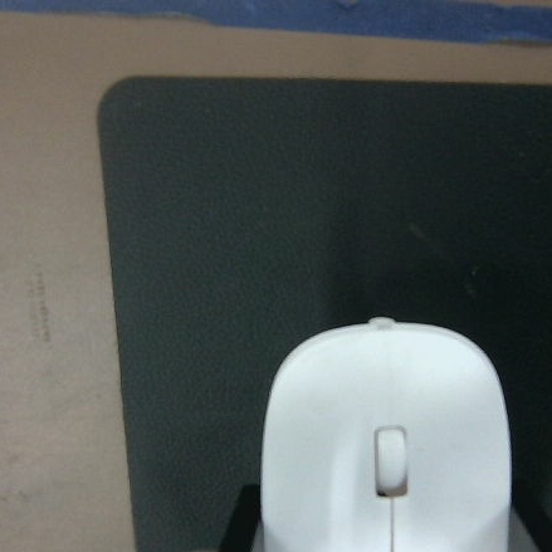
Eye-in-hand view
Prompt: How far is the mouse at pixel x=387, y=459 from where the fingertips are, in m? Return JSON.
Response: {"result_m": 0.036}

